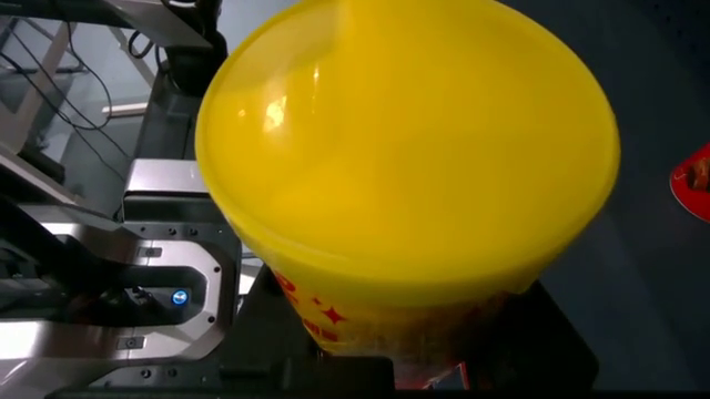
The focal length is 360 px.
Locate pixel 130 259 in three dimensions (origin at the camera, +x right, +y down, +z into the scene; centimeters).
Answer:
(-28.3, 7.7, 45.6)

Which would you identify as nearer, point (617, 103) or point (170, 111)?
point (617, 103)

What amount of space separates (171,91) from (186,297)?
32.9 centimetres

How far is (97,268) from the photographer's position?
42.0cm

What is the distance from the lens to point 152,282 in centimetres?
47.1

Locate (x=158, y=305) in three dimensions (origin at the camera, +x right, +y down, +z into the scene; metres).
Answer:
(-0.248, 0.136, 0.457)

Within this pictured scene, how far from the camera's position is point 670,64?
0.368m

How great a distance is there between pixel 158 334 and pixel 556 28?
1.928 feet

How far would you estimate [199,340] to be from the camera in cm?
42.7

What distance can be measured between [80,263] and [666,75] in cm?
65.4

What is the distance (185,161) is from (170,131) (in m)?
0.067

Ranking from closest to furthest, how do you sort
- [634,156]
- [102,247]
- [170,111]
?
[634,156]
[102,247]
[170,111]

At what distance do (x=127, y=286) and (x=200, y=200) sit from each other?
14.1 cm

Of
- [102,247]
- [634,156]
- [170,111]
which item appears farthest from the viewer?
[170,111]

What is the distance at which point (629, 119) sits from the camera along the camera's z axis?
1.125 feet

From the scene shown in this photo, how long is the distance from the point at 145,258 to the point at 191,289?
7.0 cm

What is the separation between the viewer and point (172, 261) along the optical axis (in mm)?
472

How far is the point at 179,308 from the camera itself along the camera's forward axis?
46.3 centimetres

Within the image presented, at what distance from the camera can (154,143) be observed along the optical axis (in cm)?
53.2

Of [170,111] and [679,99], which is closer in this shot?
[679,99]

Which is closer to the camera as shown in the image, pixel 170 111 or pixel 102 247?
pixel 102 247

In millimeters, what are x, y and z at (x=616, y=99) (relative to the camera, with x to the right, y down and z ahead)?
(264, -100, 357)

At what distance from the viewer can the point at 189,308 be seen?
0.464m
